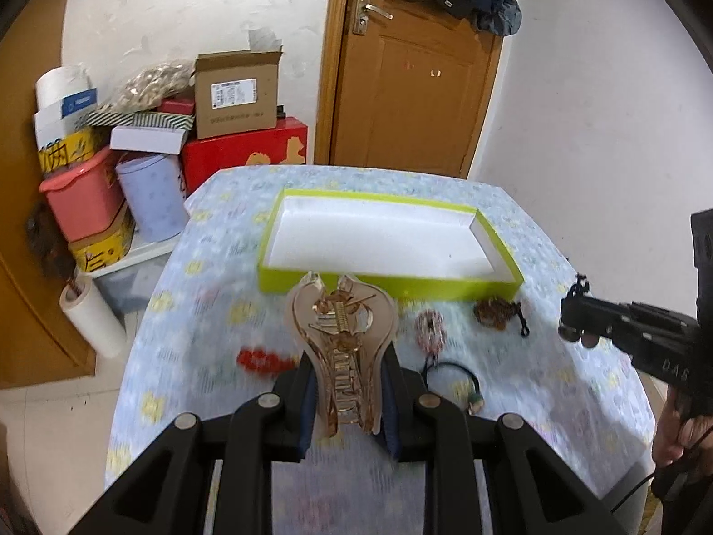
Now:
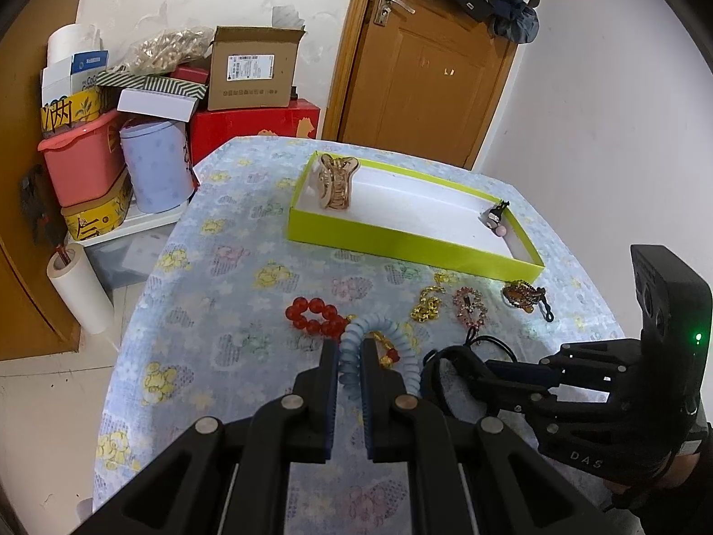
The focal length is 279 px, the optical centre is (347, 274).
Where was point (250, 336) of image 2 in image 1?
[222, 368]
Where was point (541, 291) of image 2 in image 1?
[515, 305]
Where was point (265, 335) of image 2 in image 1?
[235, 367]
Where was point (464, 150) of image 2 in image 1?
[460, 149]
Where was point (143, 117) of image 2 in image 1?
[136, 153]
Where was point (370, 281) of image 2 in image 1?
hidden
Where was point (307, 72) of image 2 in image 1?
[293, 88]
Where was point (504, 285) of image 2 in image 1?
[474, 302]
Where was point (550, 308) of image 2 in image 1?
[526, 322]
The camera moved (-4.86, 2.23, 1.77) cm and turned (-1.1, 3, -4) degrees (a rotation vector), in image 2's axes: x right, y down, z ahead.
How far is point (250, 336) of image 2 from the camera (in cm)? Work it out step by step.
Match in image 1: (222, 368)
Lens distortion: too large to triangulate
Depth by eye ≈ 17.4 cm
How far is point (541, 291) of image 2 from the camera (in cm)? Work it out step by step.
Match in image 1: (515, 305)
Lens distortion: too large to triangulate
Depth by eye ≈ 25.2 cm
